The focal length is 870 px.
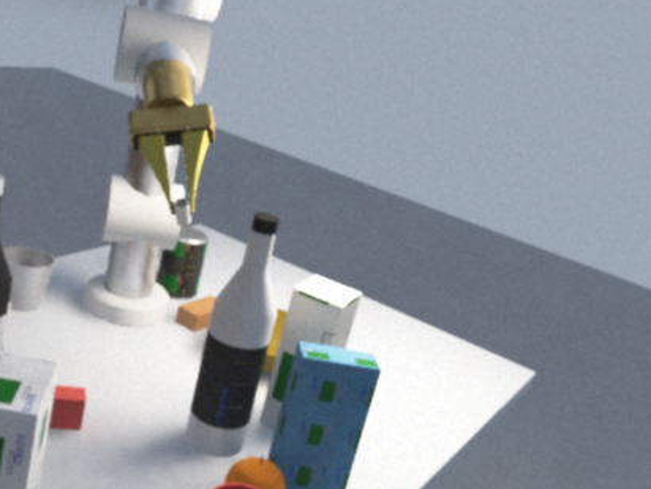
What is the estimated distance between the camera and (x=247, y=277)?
99.9 cm

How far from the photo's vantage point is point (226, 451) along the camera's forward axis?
41.52 inches

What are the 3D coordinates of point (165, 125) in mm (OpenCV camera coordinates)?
(-190, -140, 1015)

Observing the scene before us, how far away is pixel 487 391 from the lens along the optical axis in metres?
1.431

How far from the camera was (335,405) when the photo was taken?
98.8 cm

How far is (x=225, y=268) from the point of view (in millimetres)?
1653

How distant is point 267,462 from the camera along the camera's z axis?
958 mm

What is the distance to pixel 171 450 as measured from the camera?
3.413 ft

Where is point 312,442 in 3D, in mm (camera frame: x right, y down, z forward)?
(-16, 227, 1000)

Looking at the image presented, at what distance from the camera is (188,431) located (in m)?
1.062

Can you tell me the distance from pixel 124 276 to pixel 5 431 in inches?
22.73
